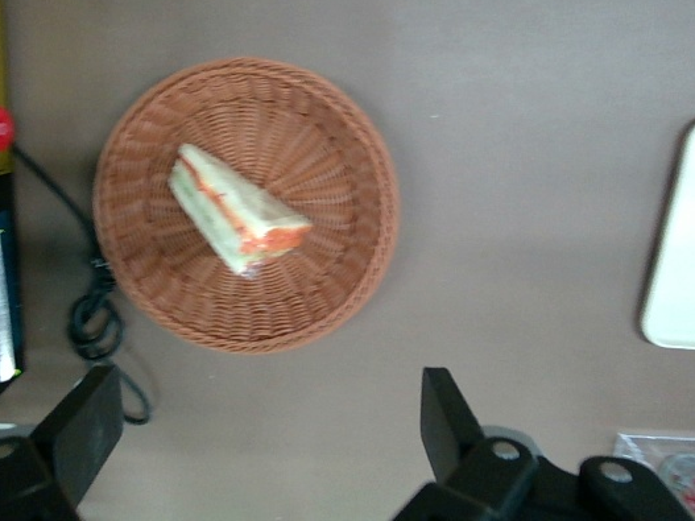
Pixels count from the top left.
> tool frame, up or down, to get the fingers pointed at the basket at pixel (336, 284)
down
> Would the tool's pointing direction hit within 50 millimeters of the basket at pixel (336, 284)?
no
